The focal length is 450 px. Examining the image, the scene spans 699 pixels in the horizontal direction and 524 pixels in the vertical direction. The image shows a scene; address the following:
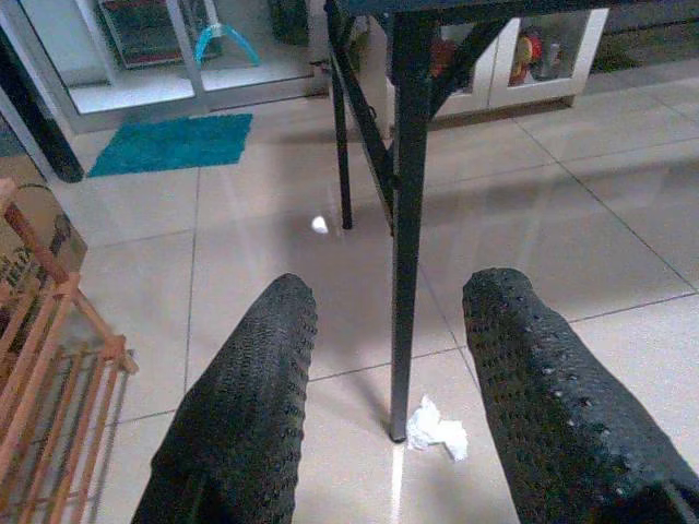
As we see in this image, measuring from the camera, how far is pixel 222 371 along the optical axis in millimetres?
66

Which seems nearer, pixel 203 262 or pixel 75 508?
pixel 75 508

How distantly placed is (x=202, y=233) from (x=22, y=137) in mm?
621

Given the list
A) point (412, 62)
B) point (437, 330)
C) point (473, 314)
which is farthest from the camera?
point (437, 330)

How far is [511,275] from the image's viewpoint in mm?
89

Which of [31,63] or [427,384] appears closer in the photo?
[427,384]

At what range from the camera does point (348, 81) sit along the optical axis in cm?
70.3

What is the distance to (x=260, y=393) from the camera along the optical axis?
0.065 metres

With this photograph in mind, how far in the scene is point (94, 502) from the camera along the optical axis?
28.29 inches

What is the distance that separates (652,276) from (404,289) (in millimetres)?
740

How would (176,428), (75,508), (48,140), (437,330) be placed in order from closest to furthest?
(176,428) < (75,508) < (437,330) < (48,140)

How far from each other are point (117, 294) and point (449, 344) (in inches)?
30.07

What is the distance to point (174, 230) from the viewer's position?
1169 millimetres

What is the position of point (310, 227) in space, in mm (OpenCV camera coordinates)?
(-109, -85, 1147)

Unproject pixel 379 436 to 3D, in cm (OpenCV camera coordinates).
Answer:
(4.6, 30.5, 76.7)

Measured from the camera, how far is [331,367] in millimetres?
867

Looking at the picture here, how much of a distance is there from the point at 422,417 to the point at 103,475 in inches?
21.98

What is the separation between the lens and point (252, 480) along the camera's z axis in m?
0.058

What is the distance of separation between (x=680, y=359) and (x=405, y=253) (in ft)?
2.239

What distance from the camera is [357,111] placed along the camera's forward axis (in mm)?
630

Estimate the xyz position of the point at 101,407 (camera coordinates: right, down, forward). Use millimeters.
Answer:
(-461, 270, 802)

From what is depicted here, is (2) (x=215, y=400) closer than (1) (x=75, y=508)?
Yes

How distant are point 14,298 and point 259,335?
3.202 feet
